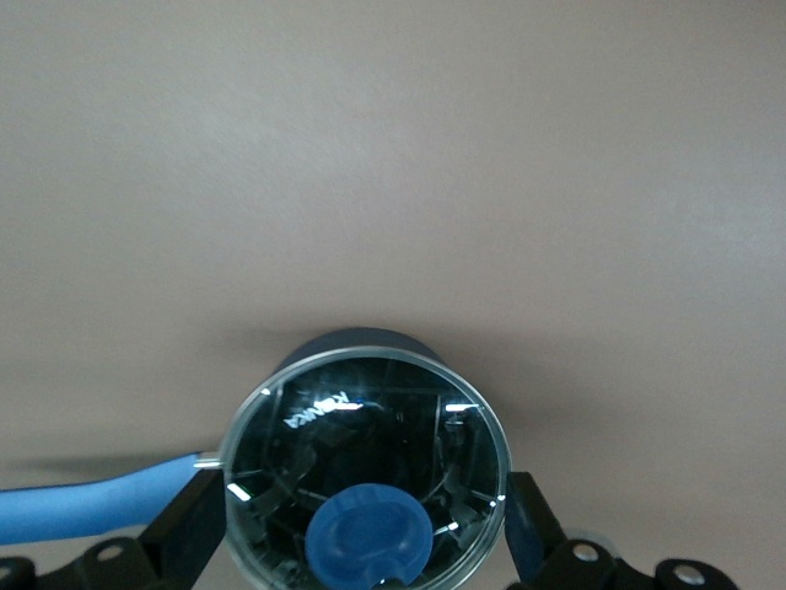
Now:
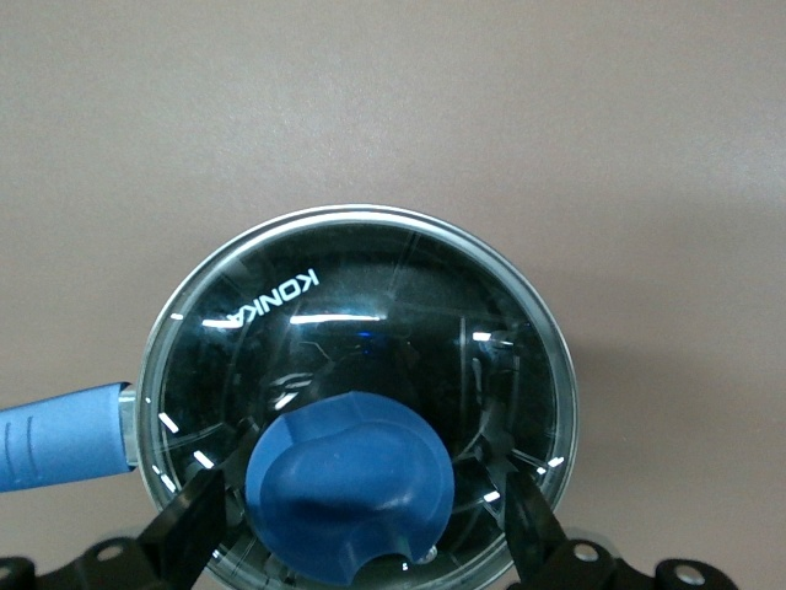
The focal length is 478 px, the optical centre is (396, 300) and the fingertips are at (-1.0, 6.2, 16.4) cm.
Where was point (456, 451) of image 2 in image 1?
[426, 495]
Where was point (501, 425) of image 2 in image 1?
[459, 481]
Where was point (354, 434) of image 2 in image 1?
[374, 508]
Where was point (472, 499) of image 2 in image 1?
[439, 527]
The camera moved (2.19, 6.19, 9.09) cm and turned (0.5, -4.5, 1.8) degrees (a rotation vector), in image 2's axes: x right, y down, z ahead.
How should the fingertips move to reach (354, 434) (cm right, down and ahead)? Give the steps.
Same point in image 1: (374, 508)
Lens distortion: small
With the camera's turn undone = (374, 508) rotated by (-0.5, 4.5, -1.8) degrees = (418, 513)
Shift in y = 513 - 434 = 79 px
Pixels from centre = 513 - 300 = 213 px
Depth = (focal length × move down - pixels from centre × move ahead) / shift = (478 × 6.19 - 213 × 9.09) / 79 = (2958.82 - 1936.17) / 79 = 1022.65 / 79 = 12.9 cm
Right of the camera = (x - centre x) × depth / focal length = (354 - 396) × 12.9 / 478 = -1.1 cm
Down from the camera = (y - centre y) × depth / focal length = (434 - 300) × 12.9 / 478 = 3.6 cm
From the fingertips = (right, down, depth) - fingertips = (-1.1, 3.6, 12.9) - (-1.0, 6.2, 16.4) = (-0.1, -2.6, -3.5) cm
Would closing now pinch that exact spot? no
